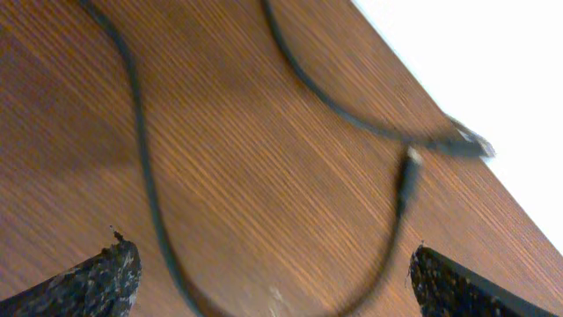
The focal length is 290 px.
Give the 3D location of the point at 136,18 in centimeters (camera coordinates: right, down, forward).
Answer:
(-6.7, -6.5, 13.1)

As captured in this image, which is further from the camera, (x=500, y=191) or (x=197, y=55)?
(x=500, y=191)

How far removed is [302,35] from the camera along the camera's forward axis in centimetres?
15.8

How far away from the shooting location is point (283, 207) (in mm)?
148

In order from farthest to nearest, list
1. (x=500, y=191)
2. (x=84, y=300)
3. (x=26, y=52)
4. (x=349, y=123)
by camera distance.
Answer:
(x=500, y=191) > (x=349, y=123) > (x=26, y=52) > (x=84, y=300)

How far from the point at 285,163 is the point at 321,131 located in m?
0.027

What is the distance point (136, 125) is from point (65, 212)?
0.151 feet

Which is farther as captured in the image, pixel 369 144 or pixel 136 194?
pixel 369 144

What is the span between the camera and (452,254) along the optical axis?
0.182m

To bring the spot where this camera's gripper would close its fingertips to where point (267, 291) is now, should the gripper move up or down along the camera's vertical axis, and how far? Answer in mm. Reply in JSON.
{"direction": "down", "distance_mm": 32}

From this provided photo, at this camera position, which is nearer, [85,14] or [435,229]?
[85,14]

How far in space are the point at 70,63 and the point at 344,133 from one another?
0.135 meters

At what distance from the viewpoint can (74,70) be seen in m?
0.122

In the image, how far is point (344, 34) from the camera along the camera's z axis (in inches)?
6.55

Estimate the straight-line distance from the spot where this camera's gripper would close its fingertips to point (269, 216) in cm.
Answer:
5.0

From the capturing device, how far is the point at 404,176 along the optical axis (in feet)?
0.569

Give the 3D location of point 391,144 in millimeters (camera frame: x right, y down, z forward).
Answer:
(66, -9, 172)

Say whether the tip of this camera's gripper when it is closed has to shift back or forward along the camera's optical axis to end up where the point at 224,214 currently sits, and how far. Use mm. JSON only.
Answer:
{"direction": "forward", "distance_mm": 43}

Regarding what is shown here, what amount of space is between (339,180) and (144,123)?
103 mm

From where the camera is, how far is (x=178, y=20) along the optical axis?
5.39 inches

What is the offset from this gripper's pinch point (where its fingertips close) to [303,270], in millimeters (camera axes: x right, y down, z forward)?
(12, 25, 54)

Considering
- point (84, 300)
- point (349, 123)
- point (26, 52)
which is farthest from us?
point (349, 123)

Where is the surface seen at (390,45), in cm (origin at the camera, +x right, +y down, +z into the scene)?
(6.7, -7.0, 17.5)

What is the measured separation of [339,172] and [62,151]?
13.1cm

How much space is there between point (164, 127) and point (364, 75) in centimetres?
11.5

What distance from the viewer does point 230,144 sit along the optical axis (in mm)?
141

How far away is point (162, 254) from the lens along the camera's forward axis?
128 millimetres
